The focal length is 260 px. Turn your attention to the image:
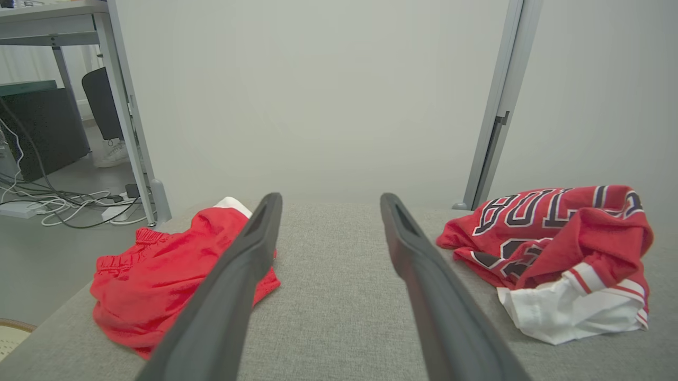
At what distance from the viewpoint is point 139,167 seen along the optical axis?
0.918 m

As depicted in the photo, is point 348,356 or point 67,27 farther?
point 67,27

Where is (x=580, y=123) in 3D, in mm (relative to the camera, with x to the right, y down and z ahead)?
(599, -149, 628)

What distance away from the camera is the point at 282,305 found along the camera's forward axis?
0.255m

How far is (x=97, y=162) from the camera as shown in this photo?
4.975 ft

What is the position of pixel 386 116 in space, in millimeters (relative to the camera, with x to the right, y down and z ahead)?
(122, -173, 678)

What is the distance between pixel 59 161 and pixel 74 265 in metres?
1.106

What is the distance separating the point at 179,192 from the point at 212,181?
137mm

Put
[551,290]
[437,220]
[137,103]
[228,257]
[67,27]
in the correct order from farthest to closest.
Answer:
[67,27] > [137,103] > [437,220] > [551,290] > [228,257]

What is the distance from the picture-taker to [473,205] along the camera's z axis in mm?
755

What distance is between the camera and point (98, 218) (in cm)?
104.6

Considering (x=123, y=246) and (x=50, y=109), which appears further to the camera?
(x=50, y=109)

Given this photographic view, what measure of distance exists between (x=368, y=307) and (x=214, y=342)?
0.225 m

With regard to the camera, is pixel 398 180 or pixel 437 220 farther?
pixel 398 180

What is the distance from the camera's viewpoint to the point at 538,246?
0.821ft

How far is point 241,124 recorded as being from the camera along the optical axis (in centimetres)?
73.1

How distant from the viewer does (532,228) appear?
10.07 inches

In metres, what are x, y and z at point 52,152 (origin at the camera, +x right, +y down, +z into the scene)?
(-1.656, -0.179, 1.419)

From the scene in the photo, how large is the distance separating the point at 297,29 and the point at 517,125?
595 mm

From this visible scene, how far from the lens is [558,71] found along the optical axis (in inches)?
23.23

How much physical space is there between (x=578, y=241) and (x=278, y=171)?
0.689 metres

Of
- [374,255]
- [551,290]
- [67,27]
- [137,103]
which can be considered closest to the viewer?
[551,290]

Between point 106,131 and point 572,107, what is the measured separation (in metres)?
2.071
